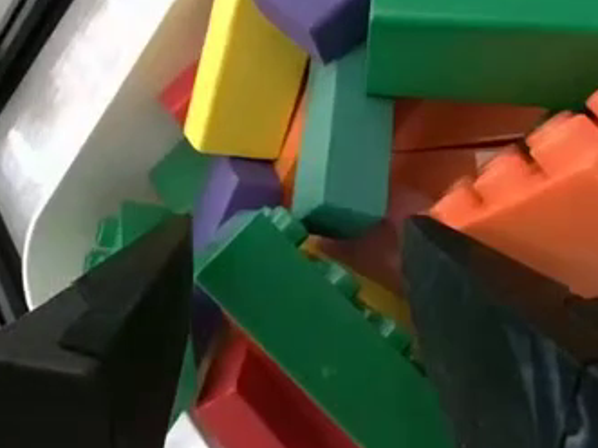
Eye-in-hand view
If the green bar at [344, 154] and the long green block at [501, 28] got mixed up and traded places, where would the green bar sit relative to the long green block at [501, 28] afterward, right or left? Right.
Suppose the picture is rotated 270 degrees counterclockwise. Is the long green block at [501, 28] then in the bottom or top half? Bottom.
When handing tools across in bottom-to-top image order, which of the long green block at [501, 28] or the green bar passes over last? The long green block.
